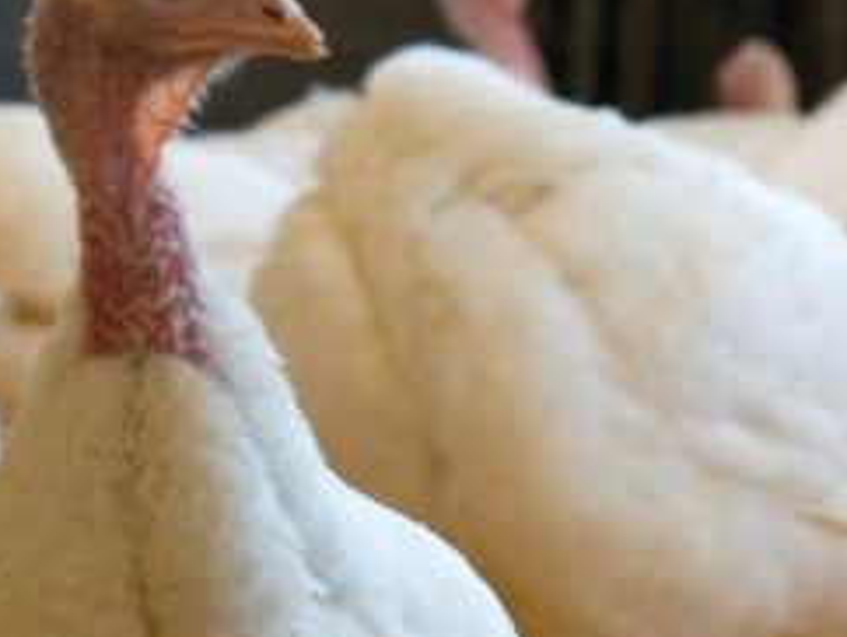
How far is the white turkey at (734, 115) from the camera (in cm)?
759.4
